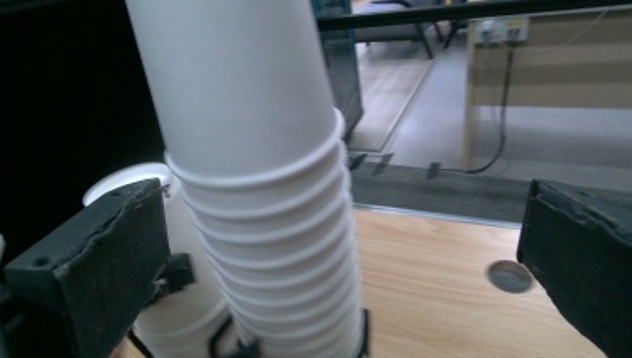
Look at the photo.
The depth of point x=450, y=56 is 10.1 feet.
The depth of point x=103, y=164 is 3.7 feet.
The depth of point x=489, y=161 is 5.7 feet.
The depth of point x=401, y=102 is 8.1 feet.
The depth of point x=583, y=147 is 5.6 feet.
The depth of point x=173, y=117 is 0.5 feet.
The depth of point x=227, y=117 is 0.5 feet.
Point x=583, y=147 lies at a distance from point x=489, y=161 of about 1.4 feet.
